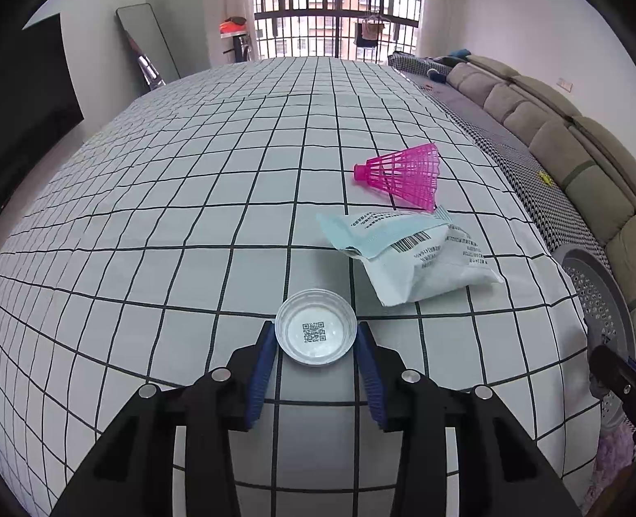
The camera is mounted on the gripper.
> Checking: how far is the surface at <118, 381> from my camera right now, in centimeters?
roughly 10.2 centimeters
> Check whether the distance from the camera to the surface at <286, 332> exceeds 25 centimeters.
no
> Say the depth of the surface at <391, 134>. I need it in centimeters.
roughly 26.8 centimeters
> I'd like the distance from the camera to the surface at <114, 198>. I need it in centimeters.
roughly 20.7 centimeters
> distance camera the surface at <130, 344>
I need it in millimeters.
roughly 118 millimeters
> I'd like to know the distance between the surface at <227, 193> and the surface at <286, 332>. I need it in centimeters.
roughly 13.3 centimeters
